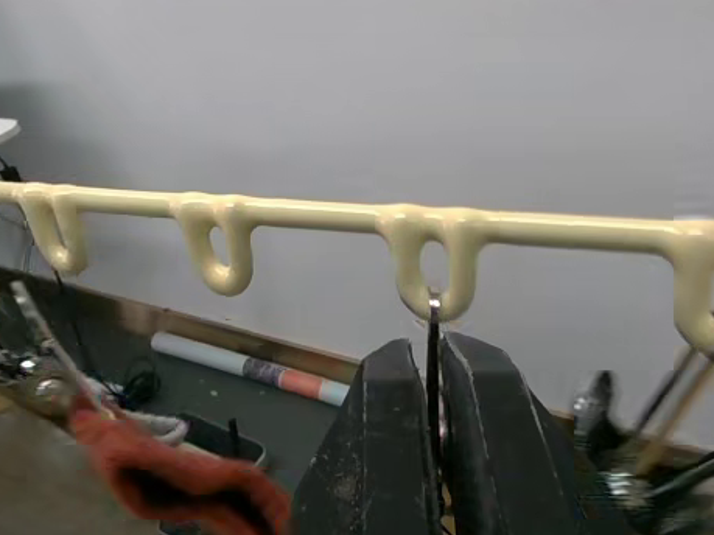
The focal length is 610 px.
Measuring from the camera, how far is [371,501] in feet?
0.20

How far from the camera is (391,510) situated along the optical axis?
0.199 ft

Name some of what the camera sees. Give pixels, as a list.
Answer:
- thin clip wire (433,328)

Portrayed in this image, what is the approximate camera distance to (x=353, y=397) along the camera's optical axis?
80 mm

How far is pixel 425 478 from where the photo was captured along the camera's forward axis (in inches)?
2.54

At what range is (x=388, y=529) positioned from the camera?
5.9cm

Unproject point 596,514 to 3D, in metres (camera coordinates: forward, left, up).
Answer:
(0.062, -0.025, -0.026)

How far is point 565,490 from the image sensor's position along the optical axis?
0.06 m

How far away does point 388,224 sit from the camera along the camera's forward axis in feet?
0.38

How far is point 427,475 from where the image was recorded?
6.5 centimetres

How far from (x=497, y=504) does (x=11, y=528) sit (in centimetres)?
19.8

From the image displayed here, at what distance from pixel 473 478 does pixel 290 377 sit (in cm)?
118.2

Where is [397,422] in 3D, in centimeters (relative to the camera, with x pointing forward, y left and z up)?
(7.3, -0.5, -1.9)
